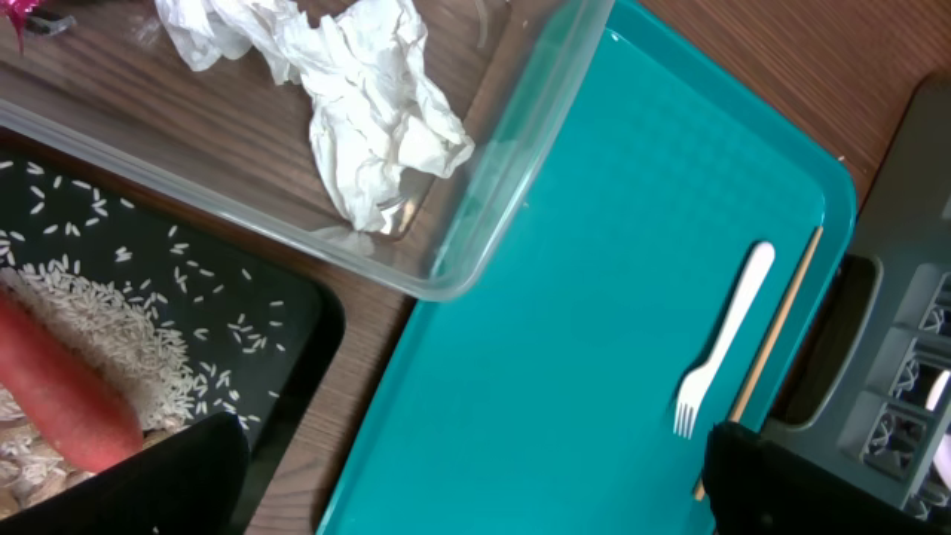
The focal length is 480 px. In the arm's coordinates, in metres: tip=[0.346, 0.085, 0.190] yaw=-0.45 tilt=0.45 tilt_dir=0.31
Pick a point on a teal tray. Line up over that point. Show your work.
Teal tray: pixel (516, 440)
Where the gripper would land: (363, 277)
Error right in the picture ≈ 0.099 m
Error up in the picture ≈ -0.119 m
Picture right, in the arm's axes = (cos(yaw), sin(yaw)) = (cos(-0.45), sin(-0.45)) = (0.900, -0.435)
Picture up, in the arm's axes = (-sin(yaw), cos(yaw)) = (0.435, 0.900)
Move = error right · picture right + error up · picture up = 0.099 · (0.900, -0.435) + (-0.119) · (0.435, 0.900) = (0.037, -0.150) m
New position = tip + move = (0.346, 0.085) + (0.037, -0.150) = (0.383, -0.065) m
Distance to move = √(0.037² + (-0.150)²) = 0.154 m
Already lined up (within 0.02 m)? 0.154 ≥ 0.02, so no
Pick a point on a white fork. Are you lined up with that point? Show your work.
White fork: pixel (758, 266)
Where the gripper would land: (363, 277)
Error right in the picture ≈ 0.292 m
Error up in the picture ≈ -0.004 m
Picture right, in the arm's axes = (cos(yaw), sin(yaw)) = (cos(-0.45), sin(-0.45)) = (0.900, -0.435)
Picture up, in the arm's axes = (-sin(yaw), cos(yaw)) = (0.435, 0.900)
Move = error right · picture right + error up · picture up = 0.292 · (0.900, -0.435) + (-0.004) · (0.435, 0.900) = (0.261, -0.131) m
New position = tip + move = (0.346, 0.085) + (0.261, -0.131) = (0.607, -0.046) m
Distance to move = √(0.261² + (-0.131)²) = 0.292 m
Lined up (within 0.02 m)? 0.292 ≥ 0.02, so no
